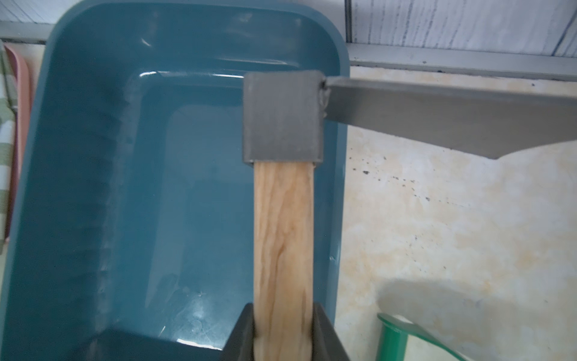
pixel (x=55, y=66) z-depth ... 16.9cm
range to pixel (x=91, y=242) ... 20.6cm
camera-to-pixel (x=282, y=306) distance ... 6.6cm
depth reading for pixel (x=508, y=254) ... 20.6cm
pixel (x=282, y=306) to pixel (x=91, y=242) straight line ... 24.3cm
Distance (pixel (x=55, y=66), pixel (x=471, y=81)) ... 40.4cm
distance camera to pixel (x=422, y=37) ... 22.0cm
